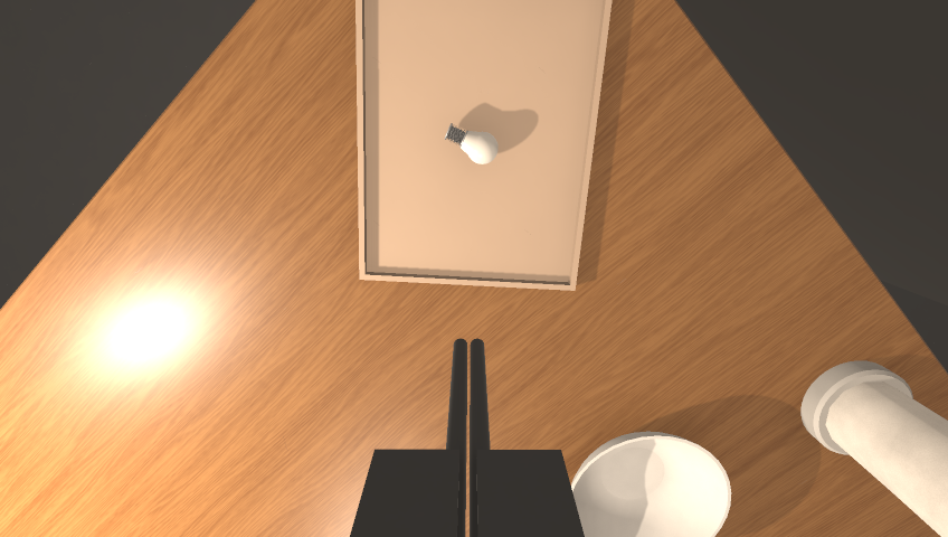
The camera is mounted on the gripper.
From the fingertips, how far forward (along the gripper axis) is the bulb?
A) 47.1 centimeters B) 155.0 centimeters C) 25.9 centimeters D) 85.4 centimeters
C)
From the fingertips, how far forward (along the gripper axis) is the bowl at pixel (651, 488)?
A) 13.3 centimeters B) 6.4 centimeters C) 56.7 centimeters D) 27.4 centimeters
D)
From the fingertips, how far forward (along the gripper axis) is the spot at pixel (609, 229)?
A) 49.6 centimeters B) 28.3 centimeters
B)
